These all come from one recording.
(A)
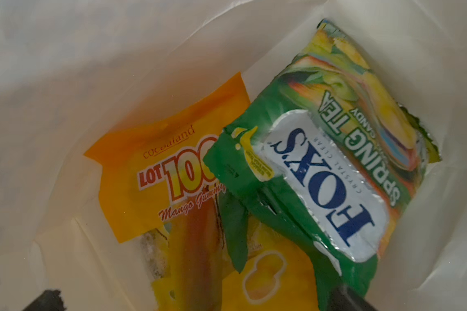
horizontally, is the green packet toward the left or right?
right
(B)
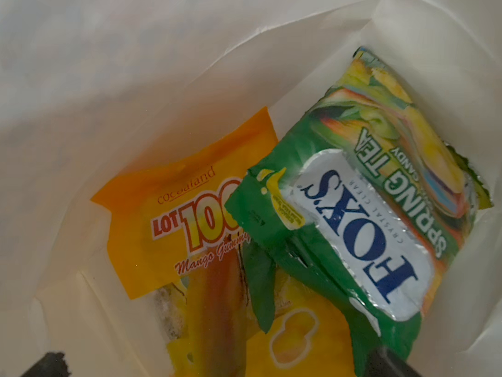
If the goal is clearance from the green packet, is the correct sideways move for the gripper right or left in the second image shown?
left
